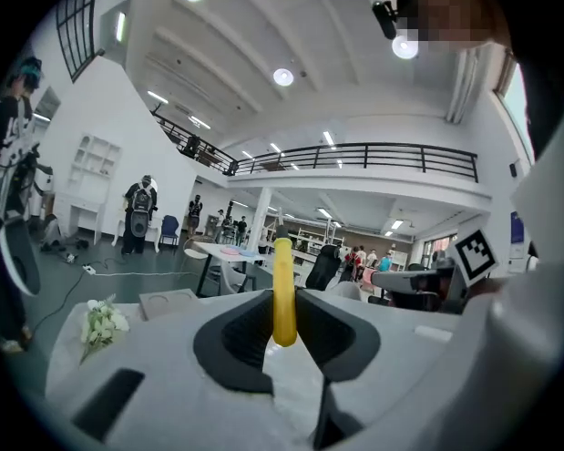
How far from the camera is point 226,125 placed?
6.09m

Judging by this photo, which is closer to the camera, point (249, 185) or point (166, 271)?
point (166, 271)

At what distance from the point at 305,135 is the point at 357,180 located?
433.7cm

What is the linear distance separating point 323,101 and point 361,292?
224.22 inches

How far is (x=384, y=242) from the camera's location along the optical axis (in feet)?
17.45

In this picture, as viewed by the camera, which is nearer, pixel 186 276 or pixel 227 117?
pixel 186 276

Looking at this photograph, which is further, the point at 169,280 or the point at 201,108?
the point at 201,108

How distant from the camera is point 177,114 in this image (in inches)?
179.49

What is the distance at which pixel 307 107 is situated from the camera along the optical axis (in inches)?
161.40

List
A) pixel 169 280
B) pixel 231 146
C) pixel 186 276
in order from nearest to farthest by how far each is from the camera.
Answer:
pixel 169 280 → pixel 186 276 → pixel 231 146

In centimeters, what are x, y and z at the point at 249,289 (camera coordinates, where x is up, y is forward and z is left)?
(-123.1, 247.2, 63.1)

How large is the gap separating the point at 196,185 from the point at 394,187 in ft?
20.77

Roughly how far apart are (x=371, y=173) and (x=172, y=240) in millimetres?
4787

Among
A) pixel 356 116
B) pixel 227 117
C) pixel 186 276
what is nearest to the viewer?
pixel 186 276

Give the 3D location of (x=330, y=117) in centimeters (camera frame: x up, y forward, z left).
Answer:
(364.0, 372.4, -161.8)

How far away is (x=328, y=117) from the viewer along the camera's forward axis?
3759mm

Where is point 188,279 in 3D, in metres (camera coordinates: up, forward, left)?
(-0.954, 2.062, 1.649)

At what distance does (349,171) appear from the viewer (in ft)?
8.75

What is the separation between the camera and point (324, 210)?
200.59 inches

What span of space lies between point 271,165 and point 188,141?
3.28m

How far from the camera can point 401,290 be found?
13.9 cm

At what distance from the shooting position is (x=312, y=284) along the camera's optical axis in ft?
5.99

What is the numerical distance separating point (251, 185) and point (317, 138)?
3811mm
